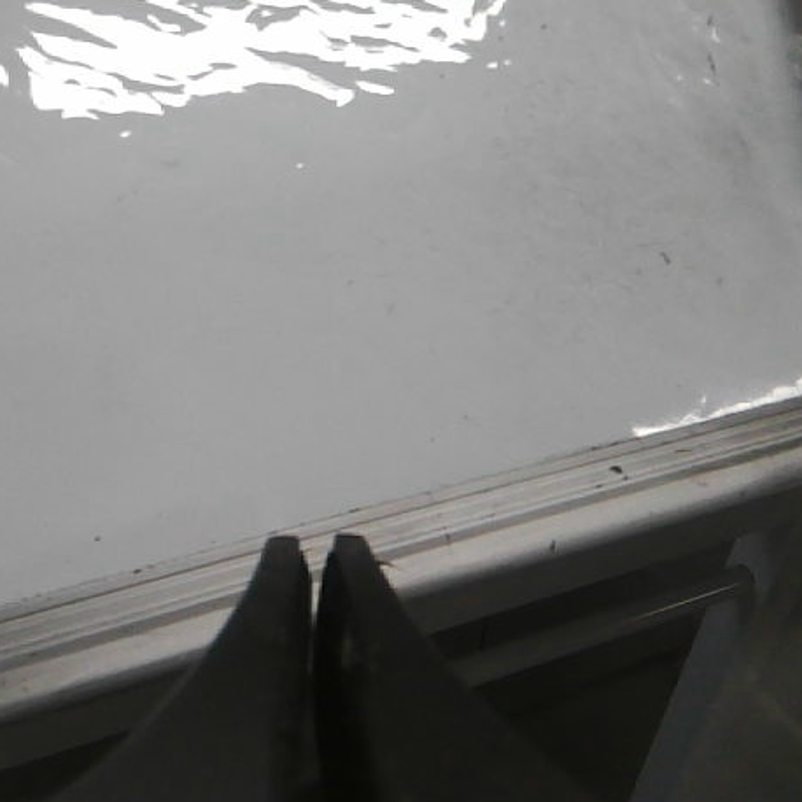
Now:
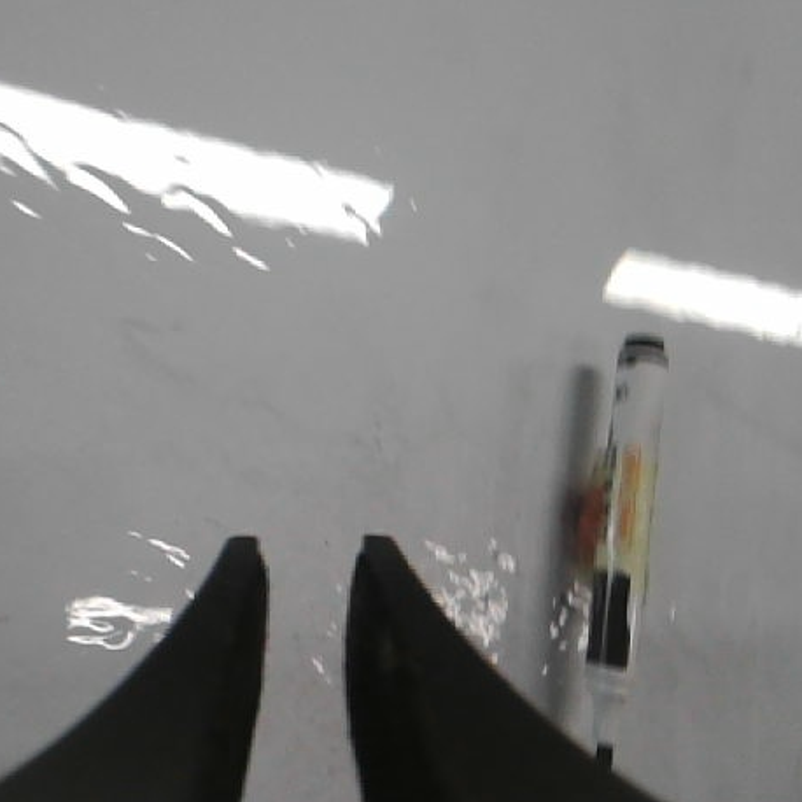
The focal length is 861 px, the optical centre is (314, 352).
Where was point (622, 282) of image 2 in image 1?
out of view
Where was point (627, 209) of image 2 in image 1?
out of view
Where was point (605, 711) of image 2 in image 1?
out of view
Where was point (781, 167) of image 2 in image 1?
out of view
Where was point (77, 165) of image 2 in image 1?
out of view
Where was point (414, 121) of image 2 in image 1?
out of view
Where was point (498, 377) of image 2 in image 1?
out of view
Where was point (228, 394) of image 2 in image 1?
out of view
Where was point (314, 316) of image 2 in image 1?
out of view
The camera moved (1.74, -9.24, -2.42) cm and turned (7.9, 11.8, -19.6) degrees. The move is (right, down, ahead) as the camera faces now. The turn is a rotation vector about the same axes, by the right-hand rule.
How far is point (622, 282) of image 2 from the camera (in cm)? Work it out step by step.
Match in image 1: out of view, so can't triangulate
Depth ~ 31.9 cm
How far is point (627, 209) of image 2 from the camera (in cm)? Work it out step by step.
Match in image 1: out of view, so can't triangulate
Depth ~ 32.7 cm
